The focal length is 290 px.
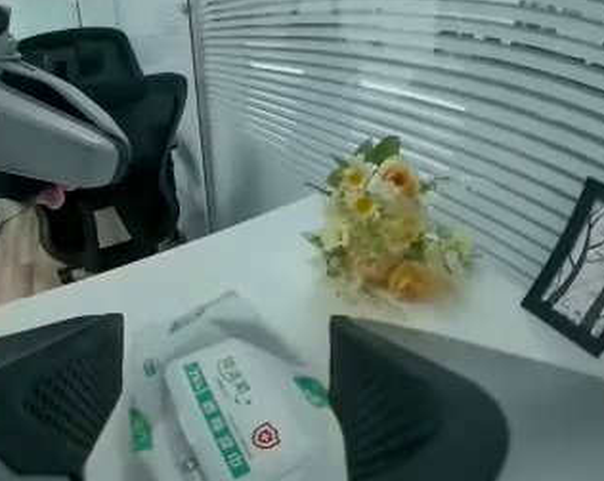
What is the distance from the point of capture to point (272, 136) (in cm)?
67.0

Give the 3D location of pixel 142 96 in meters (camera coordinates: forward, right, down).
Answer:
(0.506, -0.338, -0.308)

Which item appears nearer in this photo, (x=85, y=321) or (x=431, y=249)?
(x=85, y=321)

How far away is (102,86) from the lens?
16.54 inches

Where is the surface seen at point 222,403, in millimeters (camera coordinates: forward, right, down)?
(184, -47, 111)

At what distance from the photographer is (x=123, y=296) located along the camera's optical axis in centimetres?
28.3

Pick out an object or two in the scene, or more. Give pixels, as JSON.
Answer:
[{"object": "pack", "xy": [239, 451]}]

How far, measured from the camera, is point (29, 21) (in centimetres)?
213.0

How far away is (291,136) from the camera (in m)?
0.622

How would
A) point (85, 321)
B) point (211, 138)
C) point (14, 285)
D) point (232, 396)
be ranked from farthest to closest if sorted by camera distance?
point (14, 285), point (211, 138), point (232, 396), point (85, 321)

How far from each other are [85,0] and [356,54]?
12.184ft

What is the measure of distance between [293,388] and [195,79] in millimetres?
886

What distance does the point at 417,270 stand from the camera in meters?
0.320

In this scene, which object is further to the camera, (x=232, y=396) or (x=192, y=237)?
(x=192, y=237)

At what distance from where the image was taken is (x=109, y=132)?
0.110 m

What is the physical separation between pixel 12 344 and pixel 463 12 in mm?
476

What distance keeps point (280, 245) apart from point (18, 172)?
12.57 inches

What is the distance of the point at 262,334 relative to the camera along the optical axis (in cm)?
23.4
